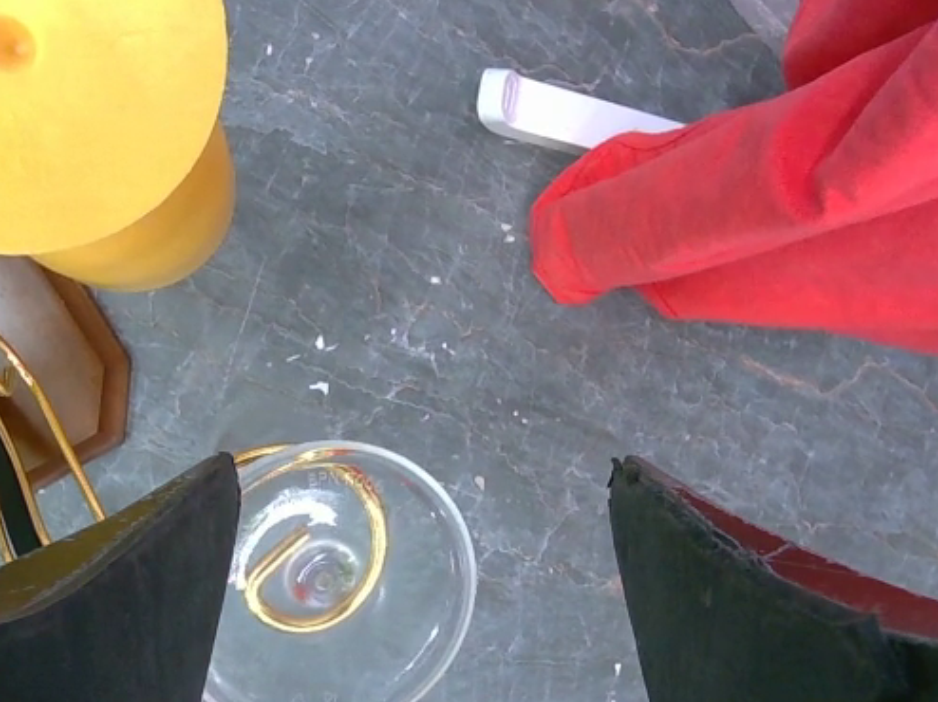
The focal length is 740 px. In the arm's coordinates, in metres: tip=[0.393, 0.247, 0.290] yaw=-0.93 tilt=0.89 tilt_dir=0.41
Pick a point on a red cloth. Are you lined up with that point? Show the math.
Red cloth: at (862, 203)
Spot straight below the gripper: (388, 463)
Gap right in the image ≈ 0.126 m
Gap up in the image ≈ 0.067 m
Image right, in the arm's axes = (cos(yaw), sin(yaw)) = (cos(-0.93), sin(-0.93)) = (0.598, -0.802)
Image up, in the arm's axes = (-sin(yaw), cos(yaw)) = (0.802, 0.598)
Move = gap right · image right + gap up · image up = 0.126 · (0.598, -0.802) + 0.067 · (0.802, 0.598) = (0.129, -0.061) m
Target = tip + move = (0.393, 0.247) + (0.129, -0.061) = (0.522, 0.186) m
Distance to move = √(0.129² + (-0.061)²) = 0.143 m
Lined up (within 0.02 m)? 0.143 ≥ 0.02, so no
